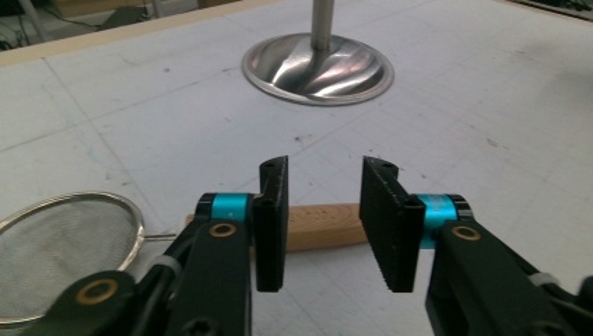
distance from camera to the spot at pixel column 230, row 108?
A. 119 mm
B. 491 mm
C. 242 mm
C
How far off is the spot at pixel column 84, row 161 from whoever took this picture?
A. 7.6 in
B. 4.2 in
A
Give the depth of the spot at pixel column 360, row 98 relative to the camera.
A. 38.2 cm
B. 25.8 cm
B
